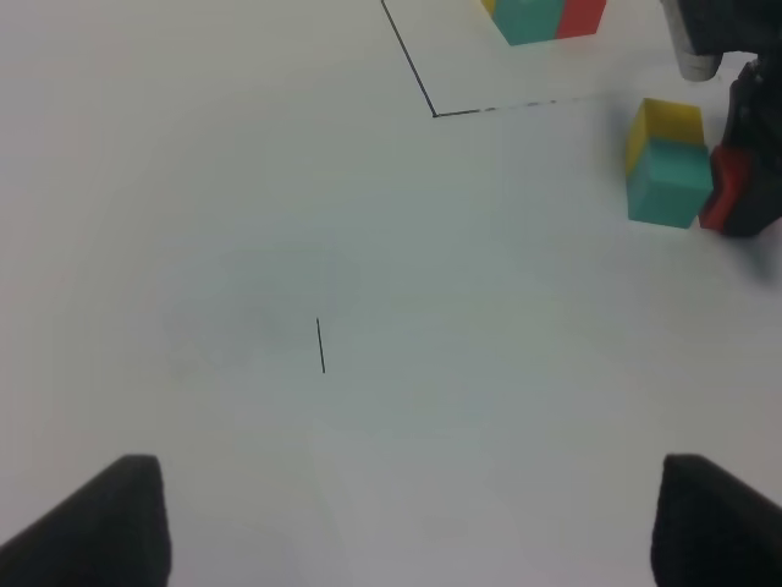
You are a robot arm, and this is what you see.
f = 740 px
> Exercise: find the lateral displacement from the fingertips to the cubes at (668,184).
16.7 cm right
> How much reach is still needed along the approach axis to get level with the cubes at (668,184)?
About 35.2 cm
